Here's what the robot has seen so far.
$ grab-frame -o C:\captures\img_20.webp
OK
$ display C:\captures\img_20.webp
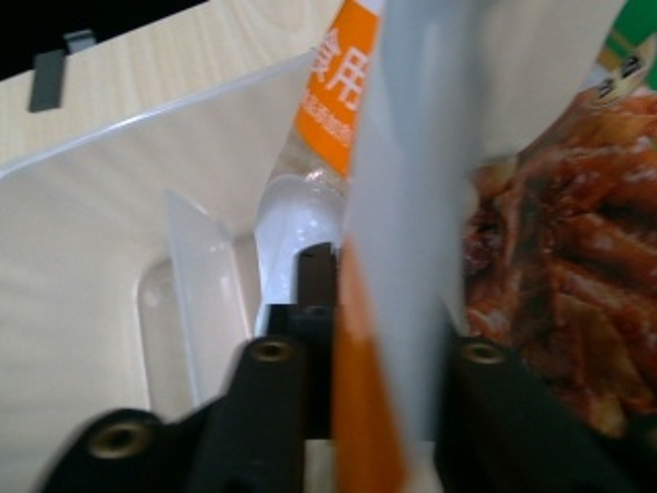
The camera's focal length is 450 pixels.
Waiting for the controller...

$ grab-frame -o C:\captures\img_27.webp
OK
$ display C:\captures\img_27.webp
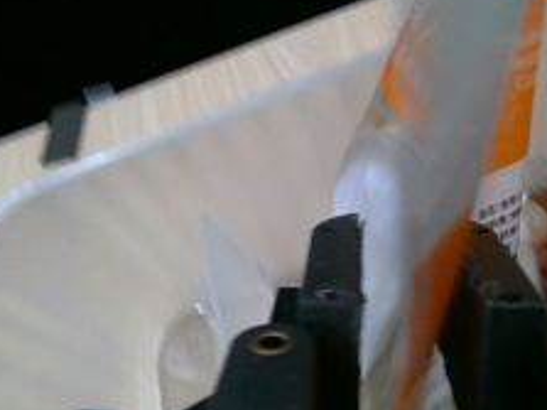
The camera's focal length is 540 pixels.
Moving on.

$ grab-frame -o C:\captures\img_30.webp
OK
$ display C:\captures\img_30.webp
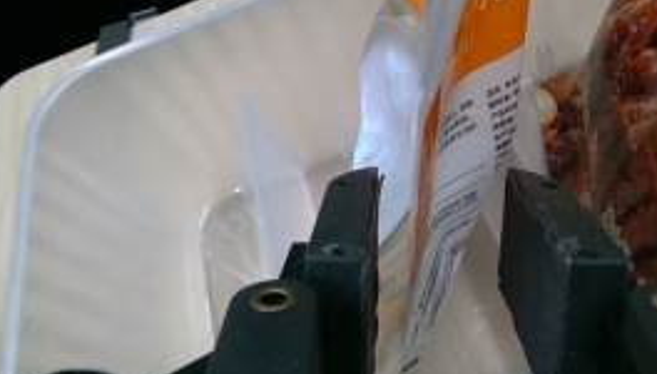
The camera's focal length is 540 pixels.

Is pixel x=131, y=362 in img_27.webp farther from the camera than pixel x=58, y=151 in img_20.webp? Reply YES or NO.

YES

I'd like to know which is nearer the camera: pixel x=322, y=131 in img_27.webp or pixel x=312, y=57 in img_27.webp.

pixel x=322, y=131 in img_27.webp

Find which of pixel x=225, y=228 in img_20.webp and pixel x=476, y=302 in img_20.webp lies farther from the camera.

pixel x=225, y=228 in img_20.webp

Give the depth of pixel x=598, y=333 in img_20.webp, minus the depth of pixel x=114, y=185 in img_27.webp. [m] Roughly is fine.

-0.06 m

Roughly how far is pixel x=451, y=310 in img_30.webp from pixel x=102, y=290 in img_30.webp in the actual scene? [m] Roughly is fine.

approx. 0.13 m

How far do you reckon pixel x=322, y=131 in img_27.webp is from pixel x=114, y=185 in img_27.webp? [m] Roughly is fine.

approx. 0.07 m

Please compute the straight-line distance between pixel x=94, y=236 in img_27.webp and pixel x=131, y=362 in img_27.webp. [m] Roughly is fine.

approx. 0.06 m

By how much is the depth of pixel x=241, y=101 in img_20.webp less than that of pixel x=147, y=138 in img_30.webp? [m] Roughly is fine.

0.08 m

